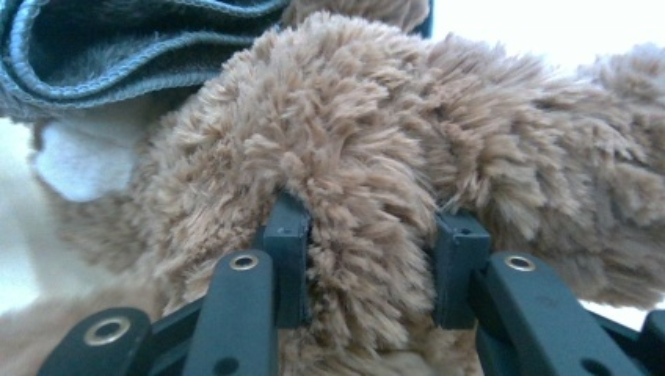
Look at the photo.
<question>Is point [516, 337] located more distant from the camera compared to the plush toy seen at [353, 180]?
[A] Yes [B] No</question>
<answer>B</answer>
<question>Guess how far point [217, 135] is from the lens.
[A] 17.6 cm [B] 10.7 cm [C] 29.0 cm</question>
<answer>B</answer>
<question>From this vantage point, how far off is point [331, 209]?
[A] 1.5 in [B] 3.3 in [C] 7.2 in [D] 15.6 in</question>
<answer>B</answer>
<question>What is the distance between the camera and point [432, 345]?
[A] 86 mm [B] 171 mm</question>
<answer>A</answer>
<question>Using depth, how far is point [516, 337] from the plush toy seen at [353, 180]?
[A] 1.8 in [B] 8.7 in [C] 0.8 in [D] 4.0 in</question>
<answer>A</answer>
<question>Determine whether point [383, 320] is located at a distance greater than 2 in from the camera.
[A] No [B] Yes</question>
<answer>B</answer>
